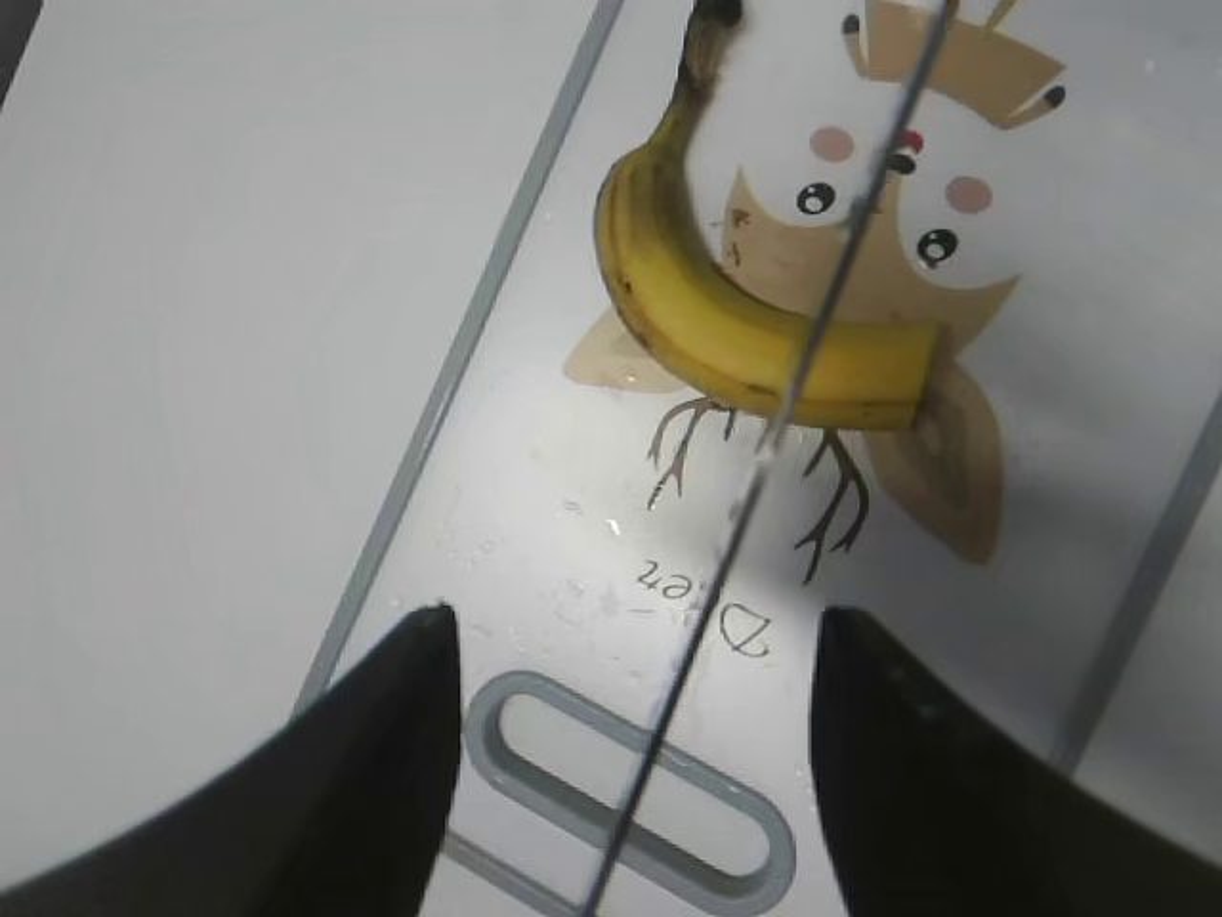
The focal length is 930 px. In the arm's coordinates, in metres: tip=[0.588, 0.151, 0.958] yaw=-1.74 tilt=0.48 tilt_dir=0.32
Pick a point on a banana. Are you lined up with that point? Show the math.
Banana: at (732, 344)
Going straight down, the gripper lands at: (759, 571)
Error right in the picture ≈ -0.004 m
Error up in the picture ≈ 0.066 m
Picture right, in the arm's axes = (cos(yaw), sin(yaw)) = (cos(-1.74), sin(-1.74)) = (-0.168, -0.986)
Picture up, in the arm's axes = (-sin(yaw), cos(yaw)) = (0.986, -0.168)
Move = error right · picture right + error up · picture up = -0.004 · (-0.168, -0.986) + 0.066 · (0.986, -0.168) = (0.066, -0.007) m
Target = tip + move = (0.588, 0.151) + (0.066, -0.007) = (0.654, 0.144) m
Distance to move = √(0.066² + (-0.007)²) = 0.066 m
Lined up (within 0.02 m)? 0.066 ≥ 0.02, so no
